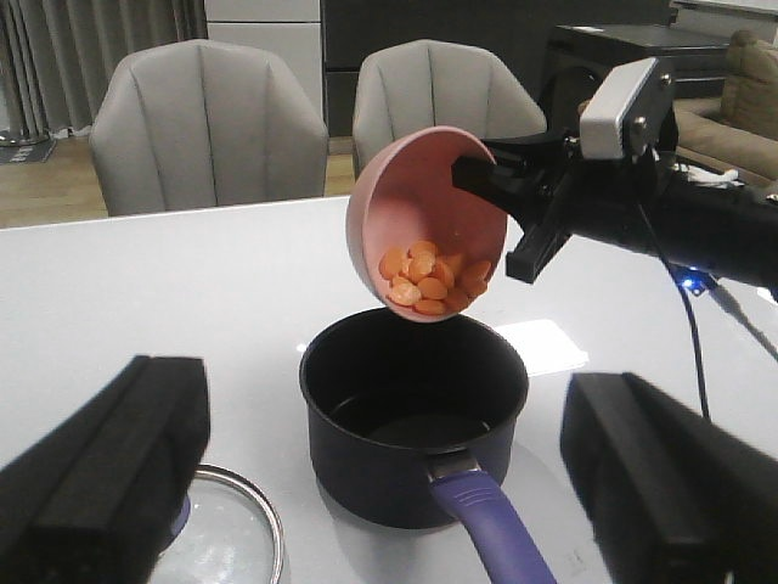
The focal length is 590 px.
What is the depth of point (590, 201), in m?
0.36
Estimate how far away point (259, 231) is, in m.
0.84
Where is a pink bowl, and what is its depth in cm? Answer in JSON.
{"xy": [406, 201], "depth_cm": 43.1}
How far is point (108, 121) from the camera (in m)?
1.16
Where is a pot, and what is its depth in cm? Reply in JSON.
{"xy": [415, 404], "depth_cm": 53.0}
